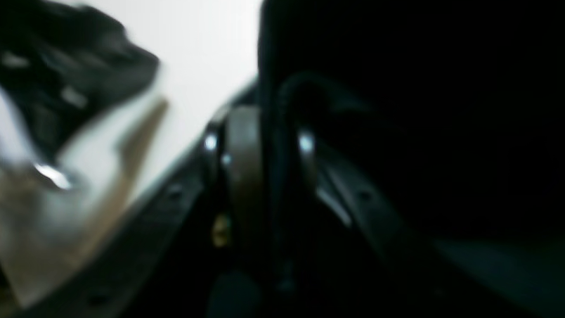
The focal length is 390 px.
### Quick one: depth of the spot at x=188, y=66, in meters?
0.252 meters

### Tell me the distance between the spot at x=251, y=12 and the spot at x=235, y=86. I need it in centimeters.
5.9 centimeters

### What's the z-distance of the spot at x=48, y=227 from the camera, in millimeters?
220 millimeters

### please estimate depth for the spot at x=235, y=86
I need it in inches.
9.4 inches

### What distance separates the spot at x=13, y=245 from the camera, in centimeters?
22.0 centimeters

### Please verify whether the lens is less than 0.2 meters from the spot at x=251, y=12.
No

